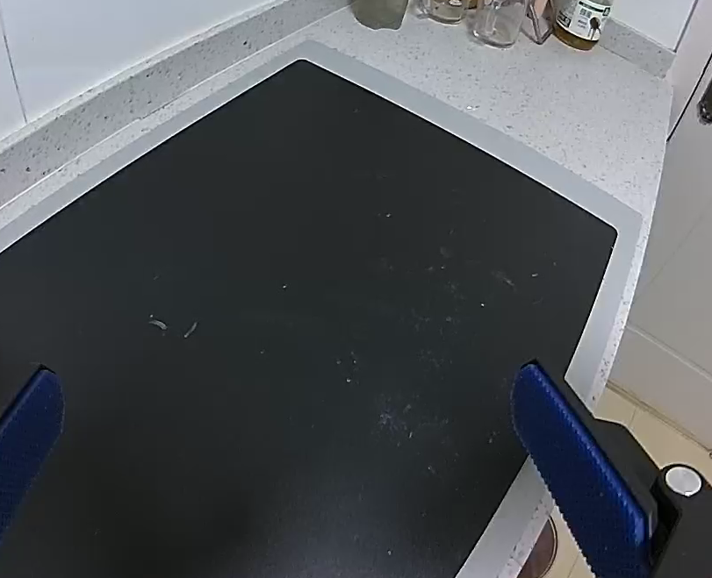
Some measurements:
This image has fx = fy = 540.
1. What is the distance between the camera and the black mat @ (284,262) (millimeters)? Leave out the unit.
454
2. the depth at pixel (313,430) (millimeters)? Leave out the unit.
372
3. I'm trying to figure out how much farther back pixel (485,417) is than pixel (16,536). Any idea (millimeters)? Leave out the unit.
120
